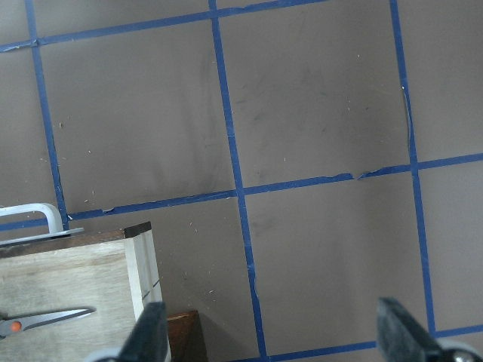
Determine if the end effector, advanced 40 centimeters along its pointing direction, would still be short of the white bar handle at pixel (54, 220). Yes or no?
no
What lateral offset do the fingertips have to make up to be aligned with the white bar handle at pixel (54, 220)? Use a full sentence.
Measured left/right from the fingertips, the white bar handle at pixel (54, 220) sits 0.227 meters to the left.
